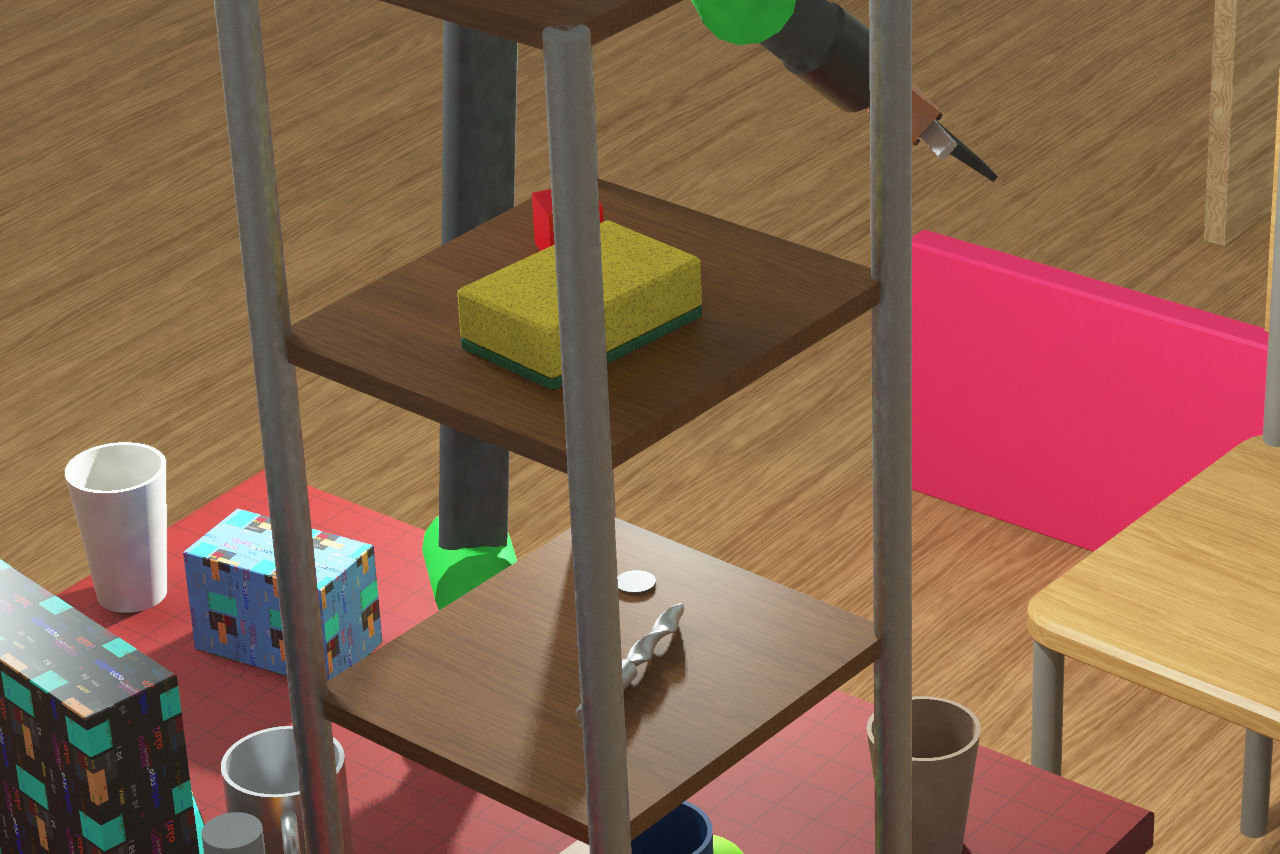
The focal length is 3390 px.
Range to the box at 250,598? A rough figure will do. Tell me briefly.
Seen from the camera, the box at 250,598 lies at a depth of 2.3 m.

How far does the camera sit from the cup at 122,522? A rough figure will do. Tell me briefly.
The cup at 122,522 lies at roughly 2.4 m from the camera.

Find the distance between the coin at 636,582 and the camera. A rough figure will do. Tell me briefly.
In this image, the depth of the coin at 636,582 is roughly 2.0 m.

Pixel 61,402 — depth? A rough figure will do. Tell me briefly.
Pixel 61,402 sits 4.4 m from the camera.

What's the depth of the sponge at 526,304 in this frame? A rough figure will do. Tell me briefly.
The z-distance from the camera to the sponge at 526,304 is 1.7 m.

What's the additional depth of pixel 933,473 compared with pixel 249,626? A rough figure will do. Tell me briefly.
The distance from the camera to pixel 933,473 exceeds that to pixel 249,626 by 1.7 m.

